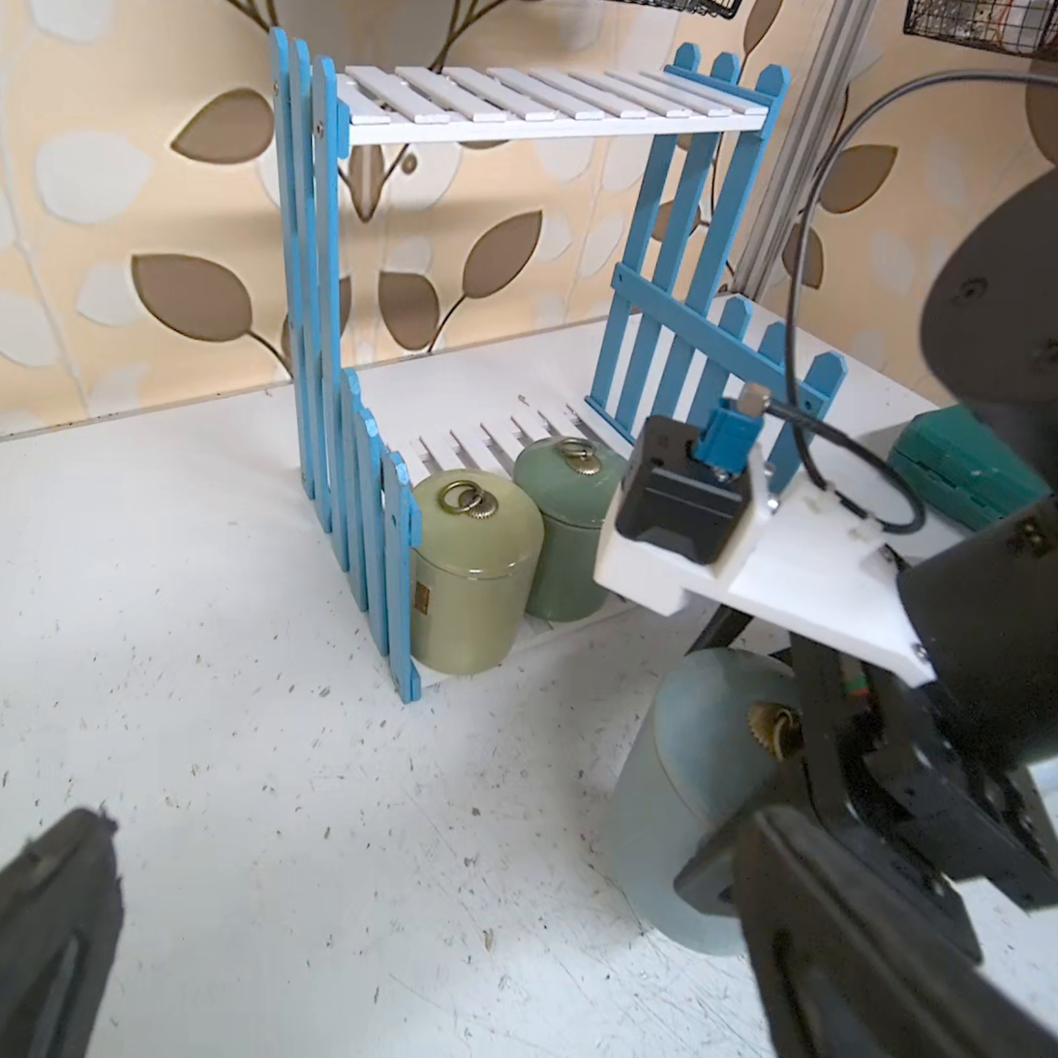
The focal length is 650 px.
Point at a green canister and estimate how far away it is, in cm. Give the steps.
Location: (477, 556)
Endpoints: (414, 571), (533, 574)
Size in the image = sqrt((533 - 414)^2 + (574 - 571)^2) = 119 px
Real size: about 6.4 cm
Distance from the camera = focal length * real size / size in the image = 650 * 6.4 / 119 = 35.0 cm
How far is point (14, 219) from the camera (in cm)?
48.7
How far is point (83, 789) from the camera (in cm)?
33.4
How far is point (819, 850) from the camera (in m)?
0.082
